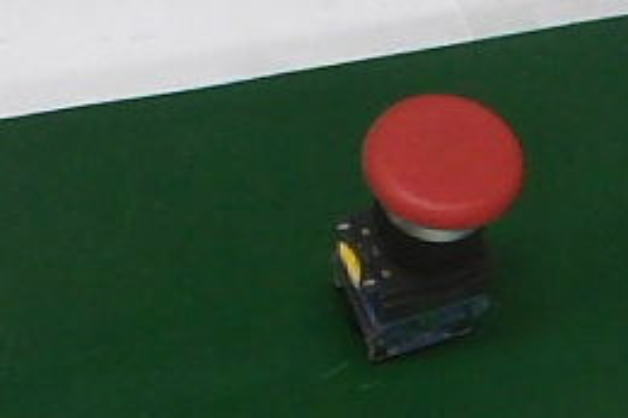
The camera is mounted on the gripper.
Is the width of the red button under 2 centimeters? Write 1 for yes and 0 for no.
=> 0
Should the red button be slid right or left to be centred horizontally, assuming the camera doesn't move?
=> left
